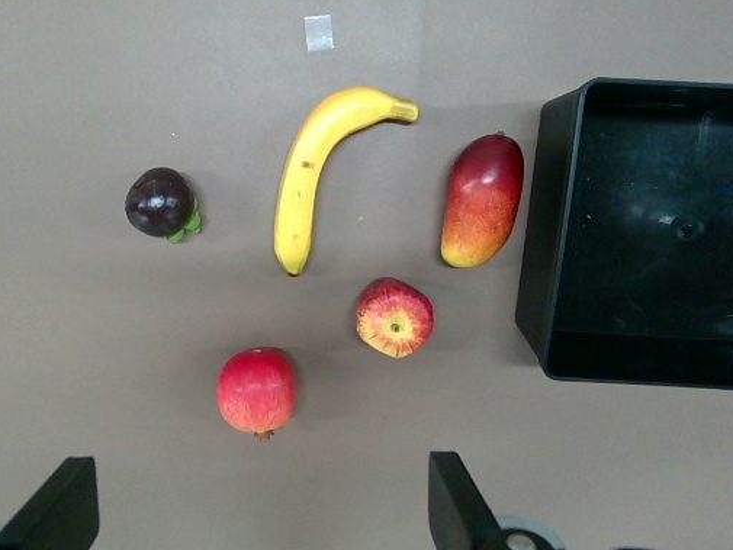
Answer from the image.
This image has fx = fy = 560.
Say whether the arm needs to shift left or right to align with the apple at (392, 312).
right
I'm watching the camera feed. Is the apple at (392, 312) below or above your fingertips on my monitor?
above
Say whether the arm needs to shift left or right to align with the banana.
right
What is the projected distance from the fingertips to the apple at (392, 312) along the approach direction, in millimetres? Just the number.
328
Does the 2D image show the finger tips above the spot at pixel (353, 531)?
yes
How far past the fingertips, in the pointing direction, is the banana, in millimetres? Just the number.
341
